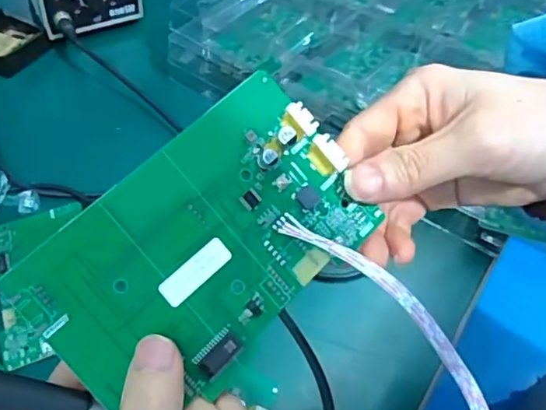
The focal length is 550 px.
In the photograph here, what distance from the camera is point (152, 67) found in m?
0.599

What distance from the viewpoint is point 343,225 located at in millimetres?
229

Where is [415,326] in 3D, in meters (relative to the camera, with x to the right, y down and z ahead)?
(0.108, 0.092, 0.429)

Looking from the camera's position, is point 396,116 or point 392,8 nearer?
point 396,116

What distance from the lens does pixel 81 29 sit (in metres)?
0.615

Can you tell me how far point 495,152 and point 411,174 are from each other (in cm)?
3.2

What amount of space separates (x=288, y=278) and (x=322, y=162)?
1.96 inches

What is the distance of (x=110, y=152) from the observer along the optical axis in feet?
1.680

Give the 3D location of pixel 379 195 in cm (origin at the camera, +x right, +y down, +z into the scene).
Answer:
(4.3, -0.4, 22.7)

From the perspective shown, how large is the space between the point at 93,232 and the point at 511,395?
3.997ft

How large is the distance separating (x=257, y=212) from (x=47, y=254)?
80 millimetres

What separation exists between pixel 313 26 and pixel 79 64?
0.267m

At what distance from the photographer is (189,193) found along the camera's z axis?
207mm

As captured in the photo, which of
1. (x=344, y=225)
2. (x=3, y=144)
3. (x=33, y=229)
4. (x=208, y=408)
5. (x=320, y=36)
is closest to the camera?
(x=208, y=408)

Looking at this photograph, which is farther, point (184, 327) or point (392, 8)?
point (392, 8)

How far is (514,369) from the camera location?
1.215 m

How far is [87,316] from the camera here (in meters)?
0.186

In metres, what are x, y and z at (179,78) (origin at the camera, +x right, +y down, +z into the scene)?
(-0.101, -0.136, 0.580)

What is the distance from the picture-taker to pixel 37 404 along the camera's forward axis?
17.9cm

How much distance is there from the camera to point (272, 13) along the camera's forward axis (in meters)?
0.623

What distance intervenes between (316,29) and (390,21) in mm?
82

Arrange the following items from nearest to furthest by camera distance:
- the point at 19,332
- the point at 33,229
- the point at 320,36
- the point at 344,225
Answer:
1. the point at 344,225
2. the point at 19,332
3. the point at 33,229
4. the point at 320,36

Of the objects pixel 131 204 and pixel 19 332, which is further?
pixel 19 332
